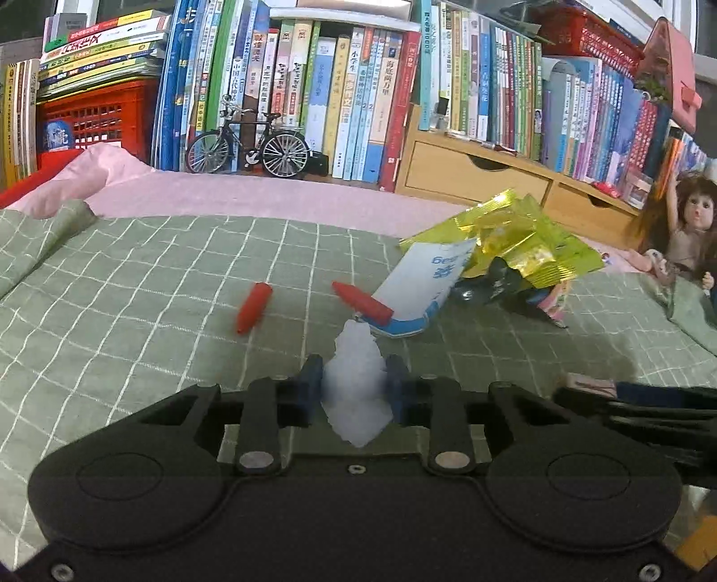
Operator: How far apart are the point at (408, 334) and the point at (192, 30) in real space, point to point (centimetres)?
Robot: 45.7 cm.
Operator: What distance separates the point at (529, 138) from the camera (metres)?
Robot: 0.483 m.
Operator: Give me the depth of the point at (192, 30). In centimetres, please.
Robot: 31.1 cm.
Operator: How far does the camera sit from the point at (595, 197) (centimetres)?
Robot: 47.4 cm.
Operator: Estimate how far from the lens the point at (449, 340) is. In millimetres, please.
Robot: 214 mm.
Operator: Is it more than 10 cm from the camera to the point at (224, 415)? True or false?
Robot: False.
